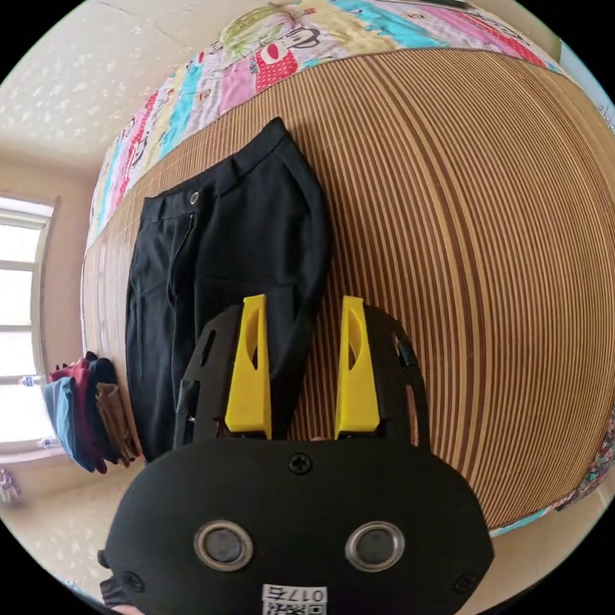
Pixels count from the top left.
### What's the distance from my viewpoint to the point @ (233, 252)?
approximately 25 centimetres

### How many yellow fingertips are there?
Two fingertips

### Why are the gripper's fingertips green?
The gripper's fingertips are actually yellow, not green.

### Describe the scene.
A black gripper with yellow fingertips reaches over a pair of black trousers lying on a brown striped mat. Colourful patterned fabric runs along the far edge, and a stack of folded clothes sits near a bright window on the left.

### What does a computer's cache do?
It keeps frequently used data close at hand so it can be accessed faster.

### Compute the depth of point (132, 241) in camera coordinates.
approximately 39 centimetres

